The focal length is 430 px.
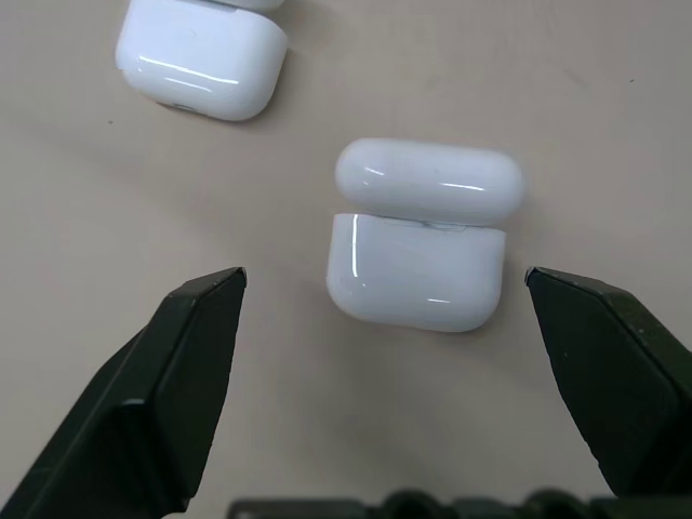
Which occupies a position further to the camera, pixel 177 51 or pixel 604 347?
pixel 177 51

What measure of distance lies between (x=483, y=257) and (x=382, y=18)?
91 mm

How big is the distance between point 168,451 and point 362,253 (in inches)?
2.55

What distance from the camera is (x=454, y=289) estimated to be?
4.32 inches

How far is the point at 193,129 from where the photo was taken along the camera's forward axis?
0.459 feet

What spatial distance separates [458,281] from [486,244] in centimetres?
1.2

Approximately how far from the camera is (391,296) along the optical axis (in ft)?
0.362

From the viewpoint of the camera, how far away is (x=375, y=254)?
110 mm

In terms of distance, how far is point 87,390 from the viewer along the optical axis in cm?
6.1

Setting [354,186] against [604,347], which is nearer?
[604,347]

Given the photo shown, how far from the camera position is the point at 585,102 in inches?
5.40

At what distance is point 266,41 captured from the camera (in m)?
0.127

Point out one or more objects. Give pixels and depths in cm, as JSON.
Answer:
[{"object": "white case", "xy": [421, 237], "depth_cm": 11.0}]

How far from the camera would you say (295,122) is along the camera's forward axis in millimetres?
139

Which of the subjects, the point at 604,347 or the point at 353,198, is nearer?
the point at 604,347

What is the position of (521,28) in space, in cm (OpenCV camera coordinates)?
(5.9, -7.9, 14.1)

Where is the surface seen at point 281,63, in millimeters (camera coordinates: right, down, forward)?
(-21, -63, 135)
